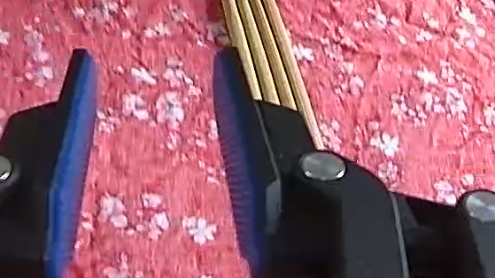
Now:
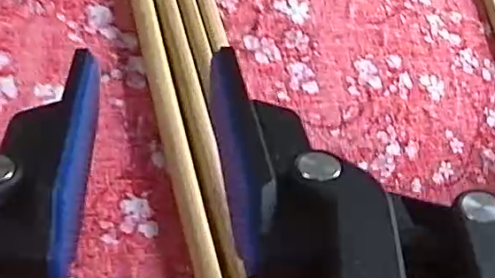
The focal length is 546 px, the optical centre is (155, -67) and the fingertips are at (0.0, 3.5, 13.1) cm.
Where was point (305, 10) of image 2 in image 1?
[396, 143]
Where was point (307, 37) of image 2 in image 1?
[397, 167]
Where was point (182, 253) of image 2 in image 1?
out of view
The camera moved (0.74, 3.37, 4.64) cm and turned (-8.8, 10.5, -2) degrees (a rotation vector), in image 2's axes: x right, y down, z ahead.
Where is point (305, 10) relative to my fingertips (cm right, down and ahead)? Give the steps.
In image 1: (396, 143)
Lens distortion: too large to triangulate
Depth by eye ≈ 19.9 cm
Right of the camera ≈ 5.7 cm
Down from the camera ≈ 2.9 cm
From the fingertips = (right, down, depth) - fingertips = (5.7, 2.9, 19.9) - (0.0, 3.5, 13.1) = (5.7, -0.6, 6.8) cm
Between the fingers? no
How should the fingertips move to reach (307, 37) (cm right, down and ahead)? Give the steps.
In image 1: (397, 167)
Lens distortion: too large to triangulate
Depth by eye ≈ 19.2 cm
Right of the camera ≈ 5.6 cm
Down from the camera ≈ 3.8 cm
From the fingertips = (right, down, depth) - fingertips = (5.6, 3.8, 19.2) - (0.0, 3.5, 13.1) = (5.6, 0.3, 6.1) cm
Between the fingers? no
